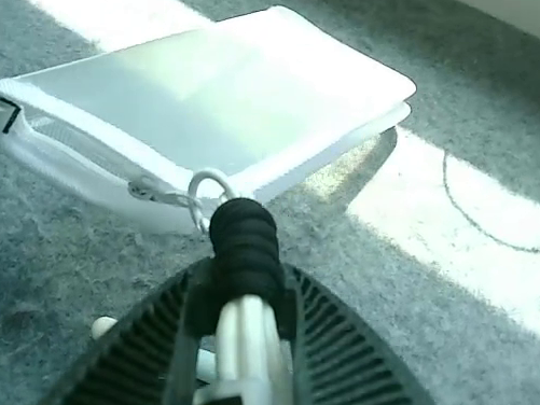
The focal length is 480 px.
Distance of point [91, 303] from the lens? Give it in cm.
~23.0 centimeters
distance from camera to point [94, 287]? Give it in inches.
~9.2 inches
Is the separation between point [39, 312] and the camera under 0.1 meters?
no
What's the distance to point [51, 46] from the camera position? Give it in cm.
~31.8 centimeters
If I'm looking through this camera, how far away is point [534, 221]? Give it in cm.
~29.7 centimeters
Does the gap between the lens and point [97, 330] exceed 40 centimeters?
no
